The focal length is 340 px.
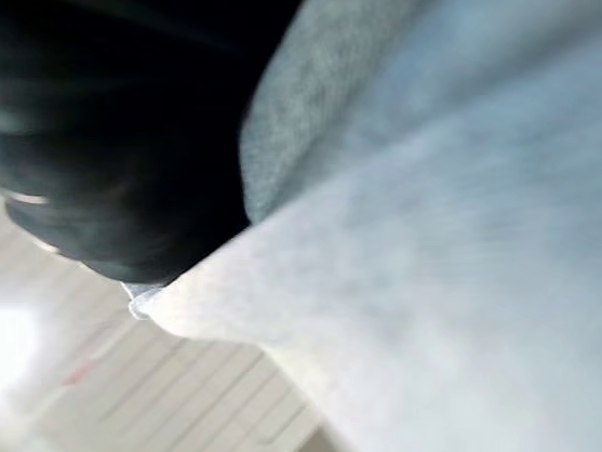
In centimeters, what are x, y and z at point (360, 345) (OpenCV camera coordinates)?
(1.0, 2.1, 6.1)

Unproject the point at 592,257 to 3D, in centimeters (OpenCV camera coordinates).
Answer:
(3.2, 0.4, 4.1)

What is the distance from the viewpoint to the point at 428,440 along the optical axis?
55 mm

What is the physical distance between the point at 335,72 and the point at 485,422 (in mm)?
54

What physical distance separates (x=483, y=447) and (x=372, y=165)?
4.2 centimetres

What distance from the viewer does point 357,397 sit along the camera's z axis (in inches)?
2.63

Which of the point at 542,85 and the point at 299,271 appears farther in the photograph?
the point at 299,271

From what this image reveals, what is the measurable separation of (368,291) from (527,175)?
27mm

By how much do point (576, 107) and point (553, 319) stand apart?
0.024m

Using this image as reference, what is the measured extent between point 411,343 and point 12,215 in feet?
0.265

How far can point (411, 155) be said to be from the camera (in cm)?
5.1

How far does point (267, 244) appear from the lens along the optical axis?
6.5 cm

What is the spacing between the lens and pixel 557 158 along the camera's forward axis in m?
0.043

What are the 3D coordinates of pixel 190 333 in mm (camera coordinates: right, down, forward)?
(-27, 27, 82)

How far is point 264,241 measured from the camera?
0.216 ft

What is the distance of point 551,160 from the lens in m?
0.043

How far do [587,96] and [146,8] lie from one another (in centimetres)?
5.4

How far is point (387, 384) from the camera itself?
59mm

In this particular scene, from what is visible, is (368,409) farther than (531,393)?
Yes

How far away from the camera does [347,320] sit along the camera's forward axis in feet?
0.201
